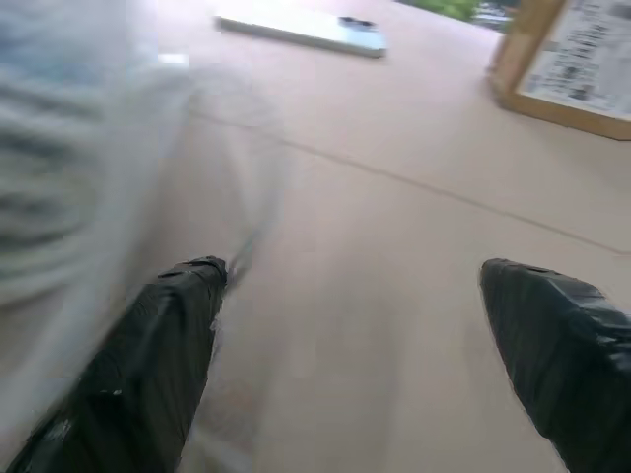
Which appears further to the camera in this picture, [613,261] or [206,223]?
[613,261]

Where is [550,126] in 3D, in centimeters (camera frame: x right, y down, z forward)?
(17.0, -7.8, 26.6)

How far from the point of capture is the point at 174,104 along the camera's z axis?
0.610 ft

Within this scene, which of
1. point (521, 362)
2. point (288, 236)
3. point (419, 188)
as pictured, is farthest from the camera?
point (419, 188)

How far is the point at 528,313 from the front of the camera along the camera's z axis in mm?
77

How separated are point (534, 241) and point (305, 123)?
122 millimetres

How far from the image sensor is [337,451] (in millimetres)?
92

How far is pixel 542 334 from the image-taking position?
0.072 m

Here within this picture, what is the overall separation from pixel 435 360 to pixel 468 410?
0.052 feet

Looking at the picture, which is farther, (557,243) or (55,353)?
(557,243)

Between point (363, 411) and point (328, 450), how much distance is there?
14mm

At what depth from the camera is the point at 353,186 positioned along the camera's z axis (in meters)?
0.169

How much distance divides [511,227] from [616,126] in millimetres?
173

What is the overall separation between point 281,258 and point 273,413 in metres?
0.050

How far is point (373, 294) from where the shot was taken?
127 millimetres

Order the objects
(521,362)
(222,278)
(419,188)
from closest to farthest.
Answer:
(521,362) < (222,278) < (419,188)

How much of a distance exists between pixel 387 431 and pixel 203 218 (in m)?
0.089

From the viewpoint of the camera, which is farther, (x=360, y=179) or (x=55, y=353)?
(x=360, y=179)

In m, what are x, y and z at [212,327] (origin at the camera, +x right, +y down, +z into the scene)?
(-0.025, 0.024, 0.100)

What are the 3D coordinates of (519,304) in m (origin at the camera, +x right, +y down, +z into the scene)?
(0.045, 0.015, 0.081)

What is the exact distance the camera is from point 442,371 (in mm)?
109

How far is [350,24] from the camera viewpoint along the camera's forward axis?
31.6 centimetres

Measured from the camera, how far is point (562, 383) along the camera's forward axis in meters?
0.066
